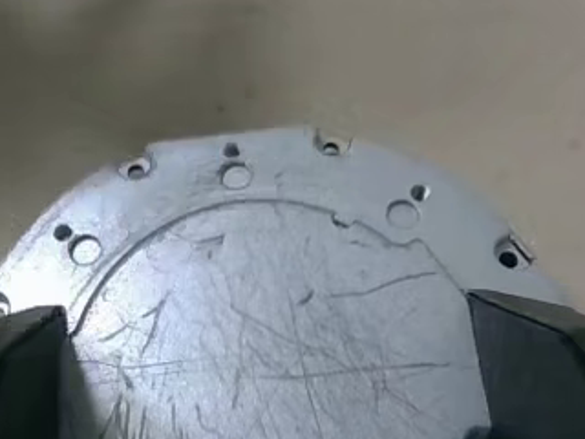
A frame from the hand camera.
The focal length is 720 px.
Query: Of the surface at 503,385 and the surface at 580,127, which lies nearer to the camera?
Result: the surface at 503,385
Query: how far away is the surface at 192,202 from the camera in this shot
Result: 0.109 metres
Query: The surface at 540,401 and the surface at 335,233: which of them is farther from the lens?
Result: the surface at 335,233
Query: Distance of the surface at 432,300 from the lens?
Result: 0.105 metres
